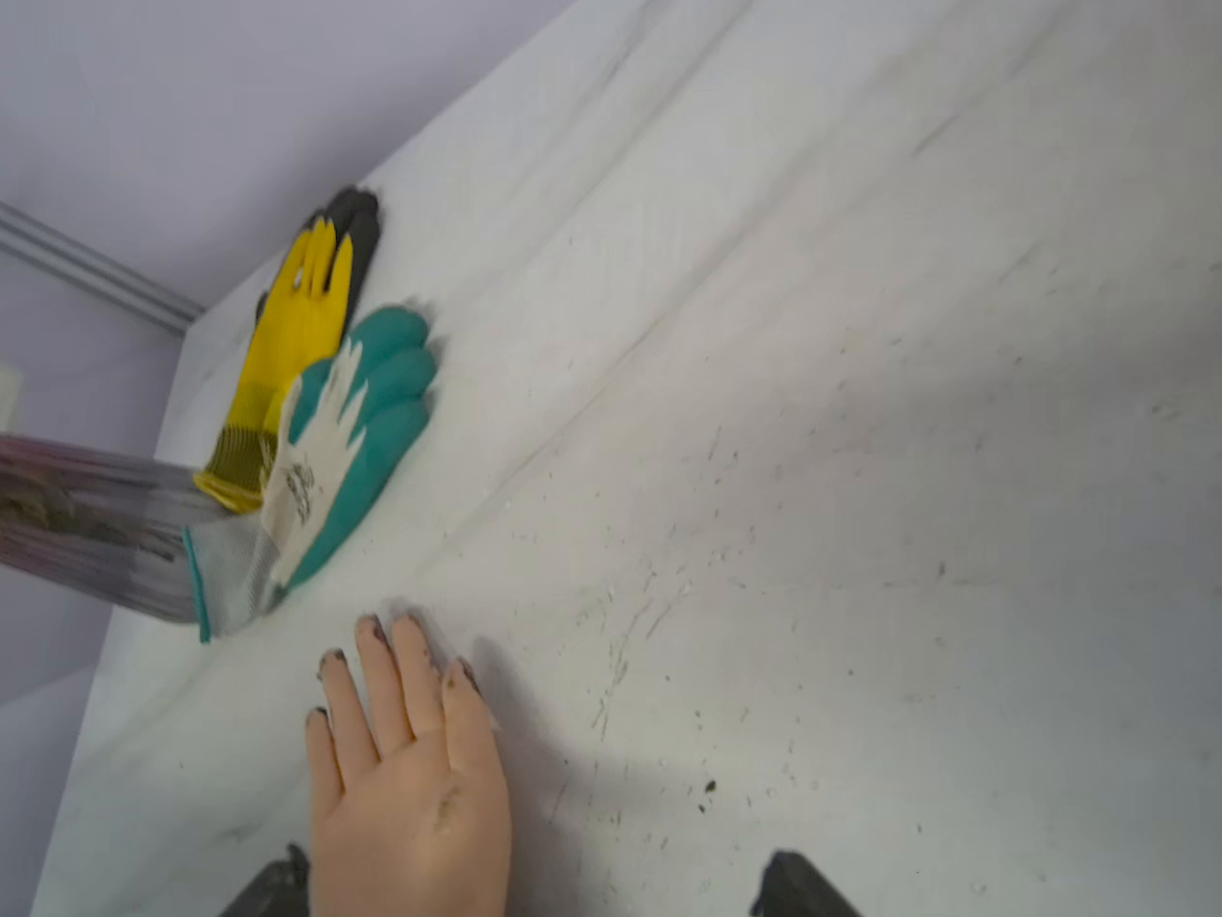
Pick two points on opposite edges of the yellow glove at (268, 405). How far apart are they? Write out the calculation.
Actual size ≈ 18.8 cm
Endpoints: (228, 508), (336, 236)
Size in pixels = √((336 − 228)² + (508 − 236)²) = 293 px
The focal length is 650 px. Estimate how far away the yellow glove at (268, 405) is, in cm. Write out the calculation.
Depth = focal length × actual size / size in pixels = 650 × 18.8 / 293 = 41.7 cm
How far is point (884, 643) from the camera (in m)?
0.17
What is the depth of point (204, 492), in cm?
43.4
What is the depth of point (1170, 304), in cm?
14.9
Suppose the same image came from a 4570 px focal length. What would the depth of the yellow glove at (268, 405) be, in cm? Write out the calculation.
Depth = focal length × actual size / size in pixels = 4570 × 18.8 / 293 = 293.2 cm
